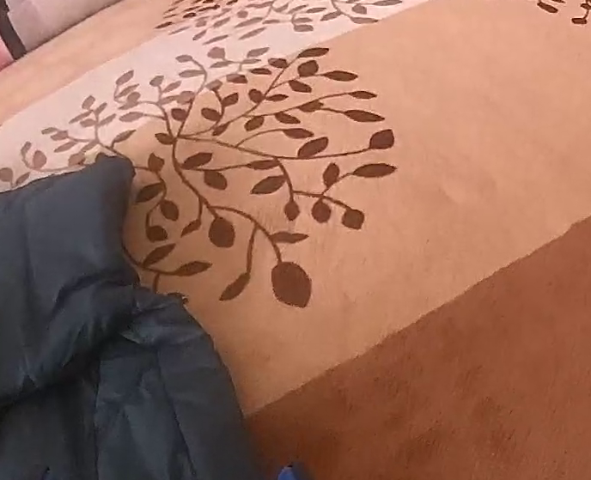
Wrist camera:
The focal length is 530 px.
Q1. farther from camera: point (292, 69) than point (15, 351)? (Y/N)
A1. Y.

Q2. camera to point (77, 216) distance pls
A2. 328mm.

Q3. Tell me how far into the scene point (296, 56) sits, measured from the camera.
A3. 507mm.

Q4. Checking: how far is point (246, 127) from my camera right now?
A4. 431mm.

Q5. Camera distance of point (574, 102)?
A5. 368mm.

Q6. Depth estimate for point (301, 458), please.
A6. 225mm.

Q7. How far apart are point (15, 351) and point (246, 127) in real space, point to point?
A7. 258mm.

